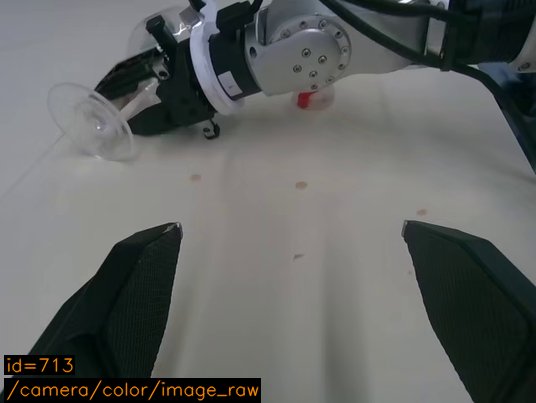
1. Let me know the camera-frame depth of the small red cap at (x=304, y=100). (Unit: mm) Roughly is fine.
The small red cap at (x=304, y=100) sits about 314 mm away.
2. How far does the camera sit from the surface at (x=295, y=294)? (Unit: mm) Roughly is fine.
I'd say 189 mm.
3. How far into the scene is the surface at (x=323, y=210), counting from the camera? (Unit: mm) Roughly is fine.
Roughly 232 mm from the viewpoint.
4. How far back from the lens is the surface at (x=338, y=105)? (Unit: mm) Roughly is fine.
Depth: 318 mm.
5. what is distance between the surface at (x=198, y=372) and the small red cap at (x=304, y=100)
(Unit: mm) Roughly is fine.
Just about 245 mm.
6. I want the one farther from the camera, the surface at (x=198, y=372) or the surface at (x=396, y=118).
Looks like the surface at (x=396, y=118).
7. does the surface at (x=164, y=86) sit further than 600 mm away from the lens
nope
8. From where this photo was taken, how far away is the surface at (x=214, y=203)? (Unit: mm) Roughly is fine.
Looks like 240 mm.
